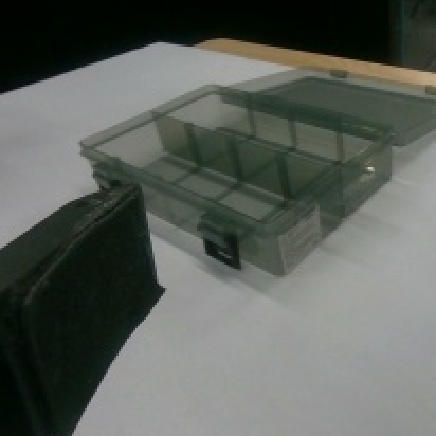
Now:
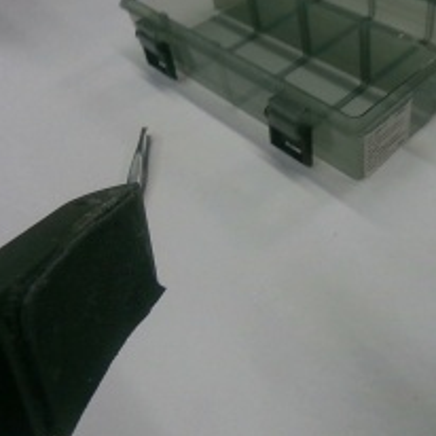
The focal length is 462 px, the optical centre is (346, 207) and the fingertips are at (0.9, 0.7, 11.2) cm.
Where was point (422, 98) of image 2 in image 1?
[327, 203]
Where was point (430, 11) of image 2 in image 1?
[338, 138]
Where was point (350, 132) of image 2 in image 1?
[265, 235]
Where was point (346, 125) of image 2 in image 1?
[262, 230]
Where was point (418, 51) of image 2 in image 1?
[331, 170]
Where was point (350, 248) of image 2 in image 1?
[272, 333]
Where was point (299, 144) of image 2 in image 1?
[228, 251]
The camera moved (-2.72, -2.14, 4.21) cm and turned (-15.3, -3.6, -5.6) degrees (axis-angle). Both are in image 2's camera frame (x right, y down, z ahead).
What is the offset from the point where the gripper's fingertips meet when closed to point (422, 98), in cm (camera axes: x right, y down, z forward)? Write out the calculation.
Same point in image 1: (327, 203)
Lens distortion: small
Without the rotation = (327, 203) rotated by (15.3, 3.6, 5.6) degrees = (363, 76)
Shift in x = 363 − 422 = -59 px
Pixels from centre = 363 − 346 = 17 px
Depth = (focal length × move right − pixels from centre × move ahead) / shift = (462 × (-2.72) − 17 × 4.21) / (-59) = (-1256.64 − 71.57) / (-59) = -1328.21 / (-59) = 22.5 cm
Right of the camera = (x − centre x) × depth / focal length = (422 − 346) × 22.5 / 462 = 3.7 cm
Down from the camera = (y − centre y) × depth / focal length = (98 − 207) × 22.5 / 462 = -5.3 cm
Offset = (right, down, depth) − fingertips = (3.7, -5.3, 22.5) − (0.9, 0.7, 11.2) = (2.8, -6.0, 11.3) cm
Between the fingers? no
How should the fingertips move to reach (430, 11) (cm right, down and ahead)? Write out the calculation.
Same point in image 1: (338, 138)
Lens distortion: small
Without the rotation = (338, 138) rotated by (15.3, 3.6, 5.6) degrees = (381, 4)
Shift in x = 381 − 430 = -49 px
Pixels from centre = 381 − 346 = 35 px
Depth = (focal length × move right − pixels from centre × move ahead) / shift = (462 × (-2.72) − 35 × 4.21) / (-49) = (-1256.64 − 147.35) / (-49) = -1403.99 / (-49) = 28.7 cm
Right of the camera = (x − centre x) × depth / focal length = (430 − 346) × 28.7 / 462 = 5.2 cm
Down from the camera = (y − centre y) × depth / focal length = (11 − 207) × 28.7 / 462 = -12.2 cm
Offset = (right, down, depth) − fingertips = (5.2, -12.2, 28.7) − (0.9, 0.7, 11.2) = (4.3, -12.9, 17.5) cm
Between the fingers? no
